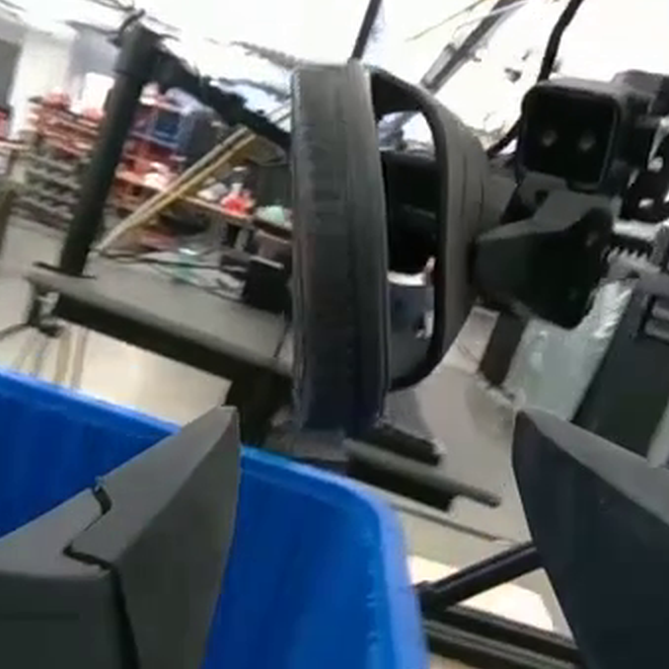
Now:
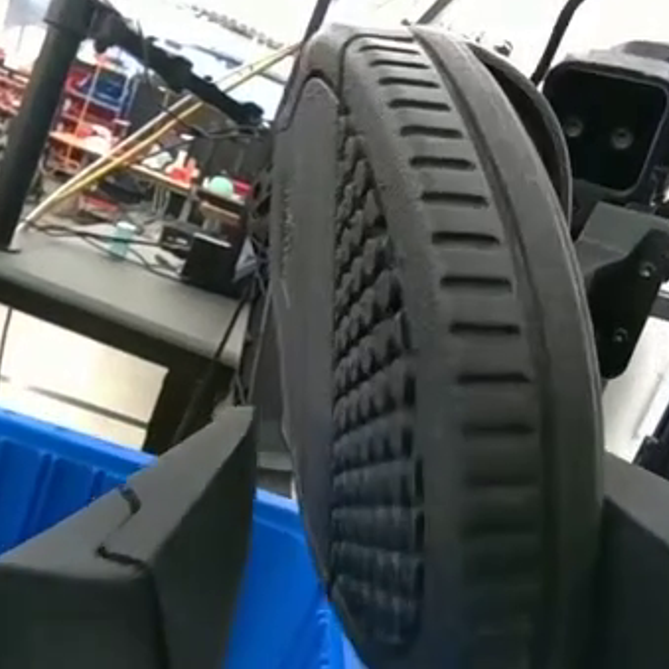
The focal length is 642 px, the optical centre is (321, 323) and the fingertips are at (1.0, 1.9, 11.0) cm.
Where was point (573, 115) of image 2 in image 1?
[548, 128]
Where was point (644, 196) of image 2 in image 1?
[610, 188]
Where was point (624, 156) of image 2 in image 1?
[590, 158]
